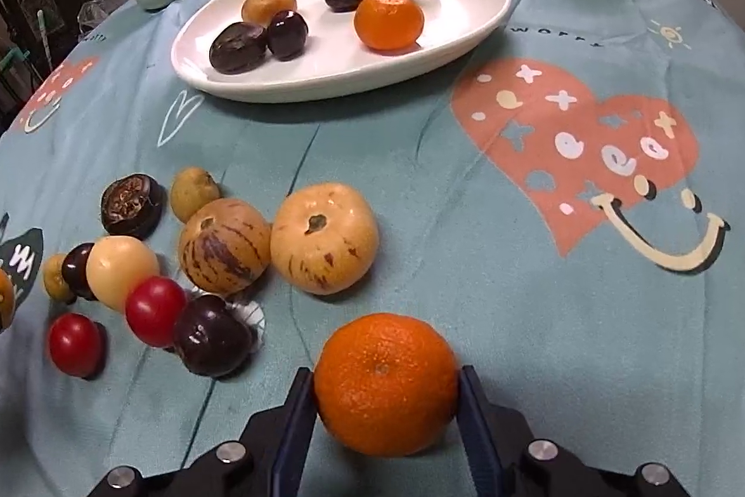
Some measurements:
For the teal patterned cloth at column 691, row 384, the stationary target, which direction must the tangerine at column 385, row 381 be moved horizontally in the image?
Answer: Right.
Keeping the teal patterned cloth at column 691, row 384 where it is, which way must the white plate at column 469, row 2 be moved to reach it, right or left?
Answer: Right.
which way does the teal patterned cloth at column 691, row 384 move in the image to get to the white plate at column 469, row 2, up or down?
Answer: Up.
